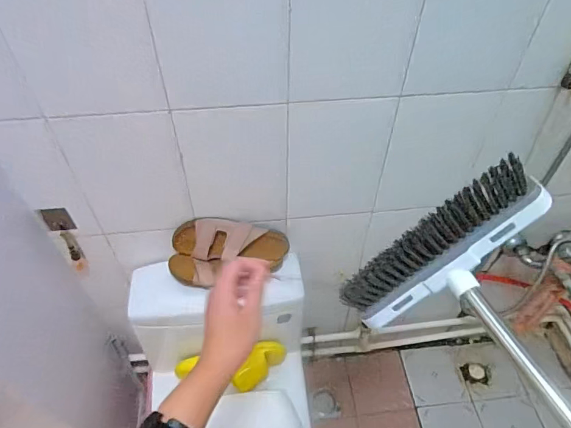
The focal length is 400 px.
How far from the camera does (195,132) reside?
727mm

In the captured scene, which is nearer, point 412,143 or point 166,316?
point 412,143

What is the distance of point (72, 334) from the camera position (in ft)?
3.382

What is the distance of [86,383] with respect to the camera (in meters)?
1.066

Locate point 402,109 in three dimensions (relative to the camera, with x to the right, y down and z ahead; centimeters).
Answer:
(21.2, -19.0, 73.6)

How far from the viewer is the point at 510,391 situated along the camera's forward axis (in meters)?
1.358

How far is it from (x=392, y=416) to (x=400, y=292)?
1.078 meters

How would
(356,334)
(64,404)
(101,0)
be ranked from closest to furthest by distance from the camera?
1. (101,0)
2. (64,404)
3. (356,334)

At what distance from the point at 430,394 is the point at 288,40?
4.053 feet

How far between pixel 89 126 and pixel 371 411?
117.5 centimetres

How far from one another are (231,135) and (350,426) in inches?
40.59

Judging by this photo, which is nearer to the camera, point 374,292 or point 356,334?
point 374,292

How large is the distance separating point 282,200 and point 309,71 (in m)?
0.280

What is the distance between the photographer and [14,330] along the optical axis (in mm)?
929

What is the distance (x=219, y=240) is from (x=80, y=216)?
288mm

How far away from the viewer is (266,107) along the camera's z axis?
711 millimetres

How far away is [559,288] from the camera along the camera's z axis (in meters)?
1.004

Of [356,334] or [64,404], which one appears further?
[356,334]

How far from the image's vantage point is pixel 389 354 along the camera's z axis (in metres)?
1.389

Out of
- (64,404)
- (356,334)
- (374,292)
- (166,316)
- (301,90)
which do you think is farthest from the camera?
(356,334)

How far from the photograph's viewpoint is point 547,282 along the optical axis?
1027 mm

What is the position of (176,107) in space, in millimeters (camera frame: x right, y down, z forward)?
(-183, -179, 679)

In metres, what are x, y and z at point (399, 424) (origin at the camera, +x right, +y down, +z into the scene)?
(0.365, 0.676, 1.299)
